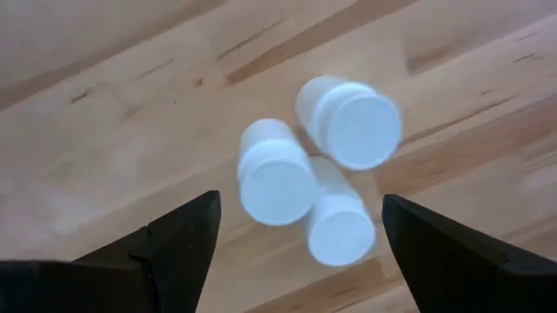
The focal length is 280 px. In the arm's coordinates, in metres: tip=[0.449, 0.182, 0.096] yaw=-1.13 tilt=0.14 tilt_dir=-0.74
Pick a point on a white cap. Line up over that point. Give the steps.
White cap: pixel (277, 182)
Spot straight below the gripper: (295, 184)
Error right in the picture ~ -0.009 m
Error up in the picture ~ 0.002 m
Picture right, in the arm's axes = (cos(yaw), sin(yaw)) = (cos(-1.13), sin(-1.13)) = (0.427, -0.904)
Picture up, in the arm's axes = (-sin(yaw), cos(yaw)) = (0.904, 0.427)
Move = error right * picture right + error up * picture up = -0.009 * (0.427, -0.904) + 0.002 * (0.904, 0.427) = (-0.002, 0.009) m
Target = tip + move = (0.449, 0.182) + (-0.002, 0.009) = (0.447, 0.191) m
Distance to move = sqrt((-0.002)**2 + 0.009**2) = 0.009 m
Lined up before the move (within 0.02 m)? 0.009 < 0.02, so yes
